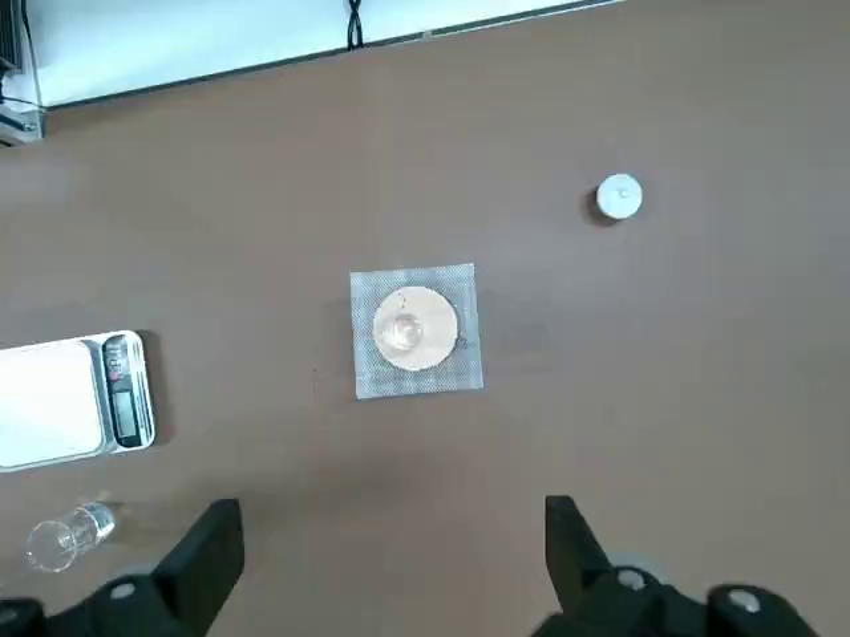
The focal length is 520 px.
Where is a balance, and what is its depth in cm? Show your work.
Position in the image: (75, 394)
Edges: (60, 341), (79, 458)
Size in the image = √((79 − 60)² + (458 − 341)²) = 119 px
True size ≈ 14.4 cm
Depth = focal length × true size ÷ size in the image = 520 × 14.4 ÷ 119 = 62.9 cm
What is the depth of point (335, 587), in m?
0.64
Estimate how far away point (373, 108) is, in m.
0.64
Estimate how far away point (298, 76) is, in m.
0.65
